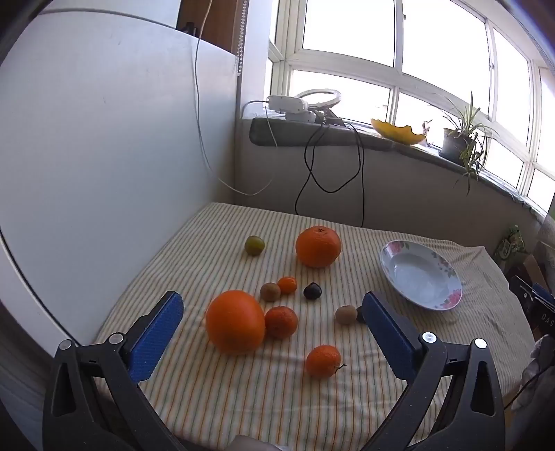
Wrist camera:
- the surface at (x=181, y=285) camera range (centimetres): 28.3
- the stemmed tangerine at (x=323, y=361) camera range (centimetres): 17.6
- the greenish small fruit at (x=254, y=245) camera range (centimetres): 34.8
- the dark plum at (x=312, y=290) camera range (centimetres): 28.0
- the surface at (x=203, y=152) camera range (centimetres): 43.6
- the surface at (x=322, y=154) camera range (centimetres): 56.8
